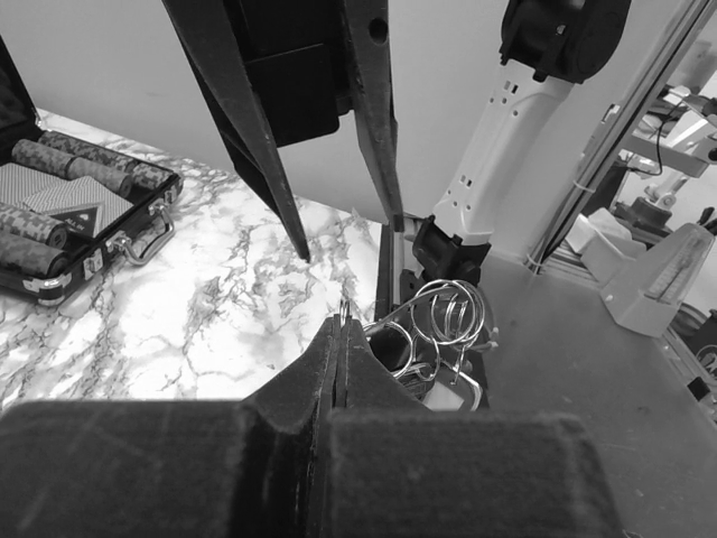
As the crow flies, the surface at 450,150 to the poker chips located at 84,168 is 57.8 centimeters.
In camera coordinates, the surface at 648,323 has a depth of 79.3 centimeters.
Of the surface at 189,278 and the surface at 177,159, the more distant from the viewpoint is the surface at 177,159.
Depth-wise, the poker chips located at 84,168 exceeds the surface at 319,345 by 45.2 centimeters.
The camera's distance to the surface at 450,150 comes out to 79.5 centimeters.
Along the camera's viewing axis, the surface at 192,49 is 16.7 centimeters out.
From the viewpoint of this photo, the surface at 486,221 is 50.4 centimeters away.
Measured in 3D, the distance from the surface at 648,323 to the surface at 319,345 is 86.4 centimeters.
